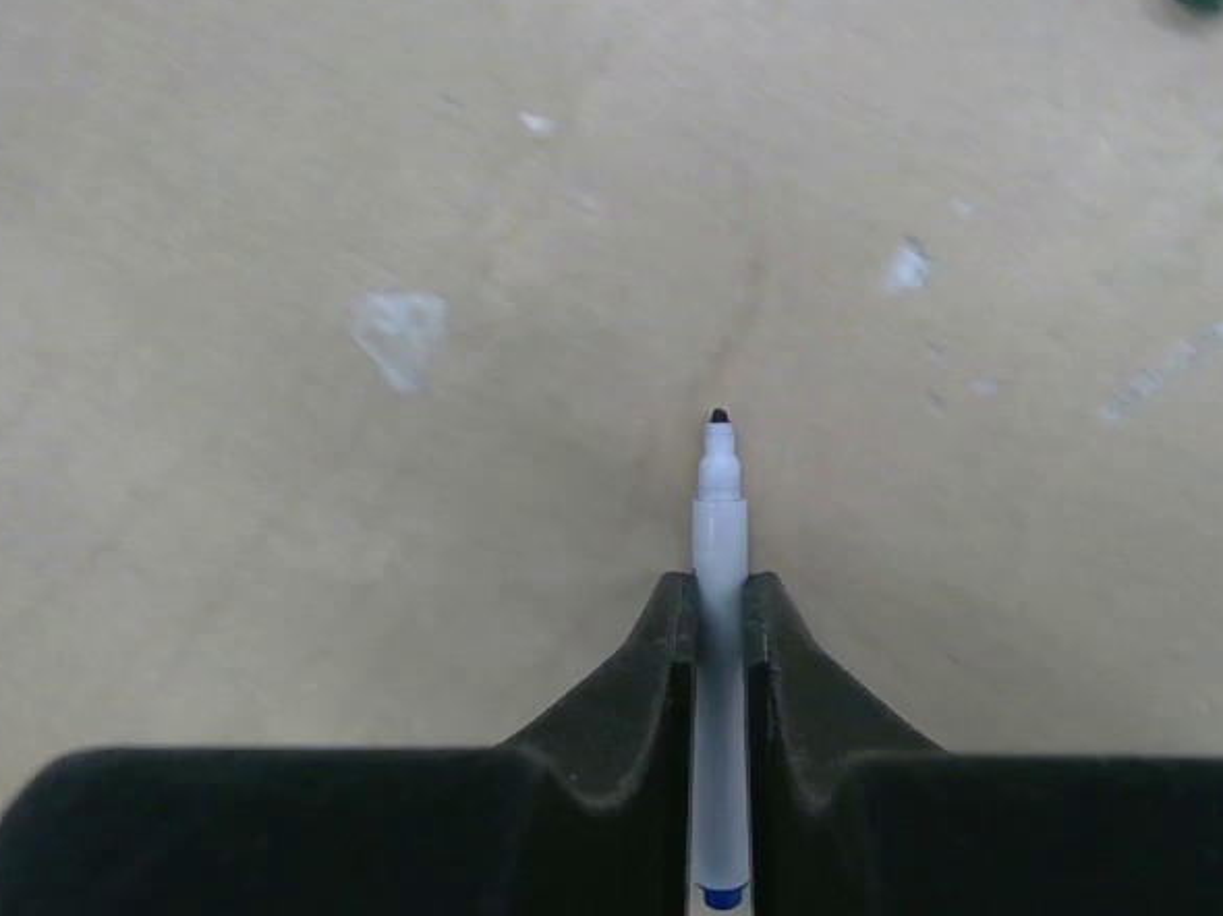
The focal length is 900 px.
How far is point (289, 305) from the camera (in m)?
0.153
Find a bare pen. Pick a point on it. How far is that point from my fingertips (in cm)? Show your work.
Where the fingertips would meet: at (722, 593), depth ≈ 15.0 cm
Bare pen: at (720, 508), depth ≈ 14.1 cm
Ahead = object depth - fingertip depth = 14.1 - 15.0 = -0.9 cm
Right of the fingertips ≈ 0.0 cm
Down from the fingertips ≈ -1.4 cm
Distance = √(ahead² + right² + down²) = √((-0.9)² + 0.0² + (-1.4)²) = 1.7 cm
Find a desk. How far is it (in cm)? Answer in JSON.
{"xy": [253, 508], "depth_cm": 15.9}
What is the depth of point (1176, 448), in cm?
14.3
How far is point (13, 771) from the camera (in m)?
0.172
